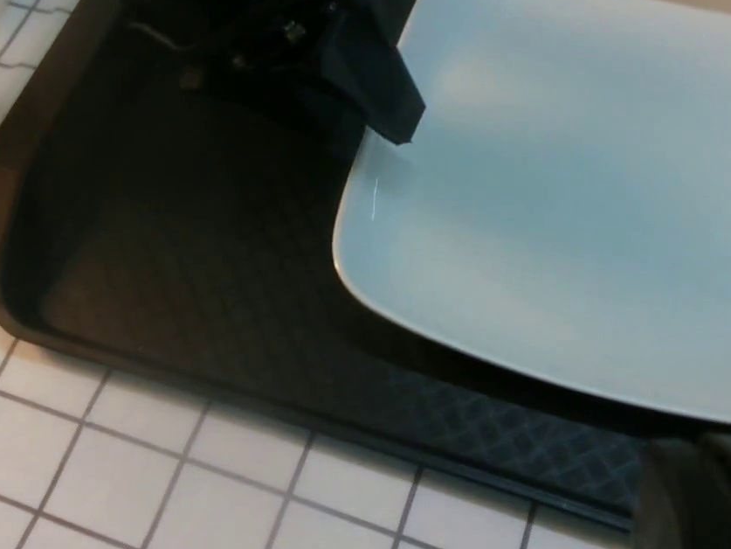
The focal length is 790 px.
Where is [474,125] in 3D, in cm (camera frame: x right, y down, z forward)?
(5.5, -7.5, 39.6)

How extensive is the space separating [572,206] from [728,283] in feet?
0.25

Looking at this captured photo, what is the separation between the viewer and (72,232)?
387 millimetres

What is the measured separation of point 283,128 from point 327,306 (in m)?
0.10

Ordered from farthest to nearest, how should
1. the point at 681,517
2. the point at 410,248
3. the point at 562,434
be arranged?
the point at 410,248 > the point at 562,434 > the point at 681,517

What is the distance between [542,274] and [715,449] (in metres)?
0.26

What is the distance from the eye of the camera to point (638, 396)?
0.33m

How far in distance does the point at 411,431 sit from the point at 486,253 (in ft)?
0.30

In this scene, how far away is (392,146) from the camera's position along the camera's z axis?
39.0cm

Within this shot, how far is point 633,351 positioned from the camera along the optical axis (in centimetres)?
33.7

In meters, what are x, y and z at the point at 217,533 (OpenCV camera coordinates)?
(-0.060, 0.105, 0.323)

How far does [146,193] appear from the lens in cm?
39.4

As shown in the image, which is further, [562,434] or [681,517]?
[562,434]

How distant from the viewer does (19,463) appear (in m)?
0.34

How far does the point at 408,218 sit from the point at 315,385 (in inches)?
3.60

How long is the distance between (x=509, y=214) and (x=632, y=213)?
0.06 metres

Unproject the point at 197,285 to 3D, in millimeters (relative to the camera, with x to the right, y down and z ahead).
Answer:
(-77, 5, 370)

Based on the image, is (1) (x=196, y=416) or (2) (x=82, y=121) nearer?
(1) (x=196, y=416)

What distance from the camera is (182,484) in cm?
33.3

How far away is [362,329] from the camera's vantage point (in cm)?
35.3

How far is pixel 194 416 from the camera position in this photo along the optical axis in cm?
34.5

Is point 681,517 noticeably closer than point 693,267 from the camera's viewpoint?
Yes

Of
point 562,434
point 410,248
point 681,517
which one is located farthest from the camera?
point 410,248
